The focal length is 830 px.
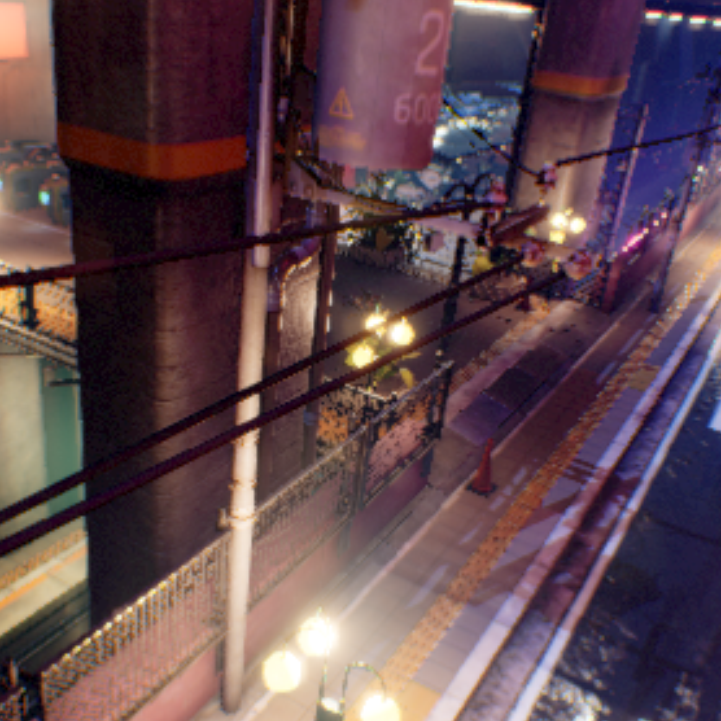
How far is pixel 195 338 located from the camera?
8.76 metres

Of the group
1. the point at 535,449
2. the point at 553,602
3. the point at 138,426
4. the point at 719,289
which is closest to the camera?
the point at 138,426

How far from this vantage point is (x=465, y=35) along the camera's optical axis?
62086mm

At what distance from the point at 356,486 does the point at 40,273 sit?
7.40m

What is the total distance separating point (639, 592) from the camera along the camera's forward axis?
10.9 metres

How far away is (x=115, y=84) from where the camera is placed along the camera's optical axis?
7.56m

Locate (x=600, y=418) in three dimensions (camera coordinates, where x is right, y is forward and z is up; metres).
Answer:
(4.31, 15.03, -1.08)

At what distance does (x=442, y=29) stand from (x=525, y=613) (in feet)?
24.6

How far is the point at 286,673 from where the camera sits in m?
5.93

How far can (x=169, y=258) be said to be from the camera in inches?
103

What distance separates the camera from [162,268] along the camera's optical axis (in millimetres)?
8186

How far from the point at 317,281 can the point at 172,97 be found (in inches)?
133

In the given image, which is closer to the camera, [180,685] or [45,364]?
[180,685]

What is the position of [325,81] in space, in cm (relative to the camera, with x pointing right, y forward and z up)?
(-22, 512, 168)

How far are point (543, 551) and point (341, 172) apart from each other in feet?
18.6

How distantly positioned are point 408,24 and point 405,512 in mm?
7854

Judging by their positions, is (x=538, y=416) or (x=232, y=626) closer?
(x=232, y=626)

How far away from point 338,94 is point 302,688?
6094 millimetres

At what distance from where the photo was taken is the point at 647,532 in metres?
12.2

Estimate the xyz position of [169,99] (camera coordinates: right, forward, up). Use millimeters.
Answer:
(-1710, 7478, 2309)

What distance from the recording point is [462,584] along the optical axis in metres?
10.3

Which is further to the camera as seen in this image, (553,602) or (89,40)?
(553,602)

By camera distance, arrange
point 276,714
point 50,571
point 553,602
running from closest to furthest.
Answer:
point 276,714, point 553,602, point 50,571
